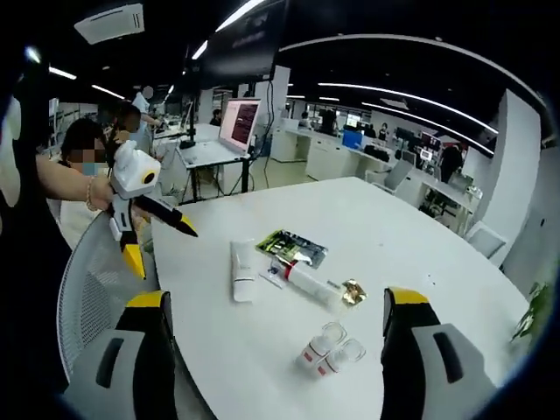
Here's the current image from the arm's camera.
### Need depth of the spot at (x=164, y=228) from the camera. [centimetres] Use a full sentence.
From where the picture was taken, the spot at (x=164, y=228) is about 47.0 cm away.

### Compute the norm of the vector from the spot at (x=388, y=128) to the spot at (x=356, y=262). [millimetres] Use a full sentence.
The spot at (x=356, y=262) lies at a distance from the spot at (x=388, y=128) of about 6301 mm.

